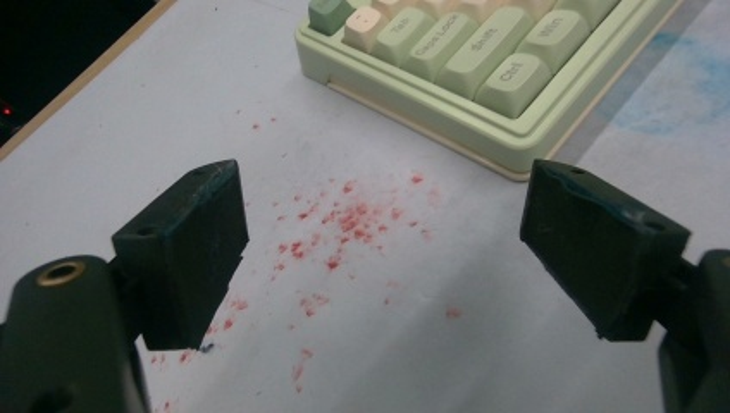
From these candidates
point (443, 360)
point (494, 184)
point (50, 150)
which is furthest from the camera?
point (50, 150)

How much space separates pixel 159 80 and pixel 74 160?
0.088 m

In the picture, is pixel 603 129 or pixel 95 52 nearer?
pixel 603 129

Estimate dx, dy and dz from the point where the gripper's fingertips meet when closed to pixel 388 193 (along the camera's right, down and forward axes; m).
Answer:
(0.005, -0.001, 0.055)

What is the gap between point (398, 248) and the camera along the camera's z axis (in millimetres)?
148

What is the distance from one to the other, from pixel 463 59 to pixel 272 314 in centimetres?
12.6

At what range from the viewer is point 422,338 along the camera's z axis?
0.128m

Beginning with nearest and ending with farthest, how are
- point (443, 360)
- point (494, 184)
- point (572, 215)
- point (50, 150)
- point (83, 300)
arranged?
point (83, 300)
point (572, 215)
point (443, 360)
point (494, 184)
point (50, 150)

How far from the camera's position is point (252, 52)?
261mm

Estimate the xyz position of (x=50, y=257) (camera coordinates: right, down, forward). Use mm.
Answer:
(-197, 31, 232)

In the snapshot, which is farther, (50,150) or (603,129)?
(50,150)

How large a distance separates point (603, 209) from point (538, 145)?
5.8cm

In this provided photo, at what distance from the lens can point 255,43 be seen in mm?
265

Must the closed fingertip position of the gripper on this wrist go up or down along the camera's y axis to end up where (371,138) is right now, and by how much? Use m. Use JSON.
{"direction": "up", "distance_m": 0.029}

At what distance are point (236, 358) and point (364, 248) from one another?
6.8 cm

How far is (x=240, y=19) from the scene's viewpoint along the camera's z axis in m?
0.291

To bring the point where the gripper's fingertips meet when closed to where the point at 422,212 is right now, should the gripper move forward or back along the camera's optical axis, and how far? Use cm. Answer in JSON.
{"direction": "forward", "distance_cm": 4.4}

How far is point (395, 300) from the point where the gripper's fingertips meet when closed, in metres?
0.050

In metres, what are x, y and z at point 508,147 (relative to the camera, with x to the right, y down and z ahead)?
(0.050, -0.021, 0.130)

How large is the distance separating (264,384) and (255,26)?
0.810 feet

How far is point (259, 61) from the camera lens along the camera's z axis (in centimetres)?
25.2

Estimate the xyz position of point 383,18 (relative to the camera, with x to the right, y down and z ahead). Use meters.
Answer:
(0.008, -0.085, 0.168)

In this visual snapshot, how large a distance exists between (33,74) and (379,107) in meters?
1.724

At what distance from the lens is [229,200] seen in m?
0.095

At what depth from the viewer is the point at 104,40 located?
1.380 meters

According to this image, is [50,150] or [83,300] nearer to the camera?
[83,300]

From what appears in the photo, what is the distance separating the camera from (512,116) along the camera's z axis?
5.19 inches
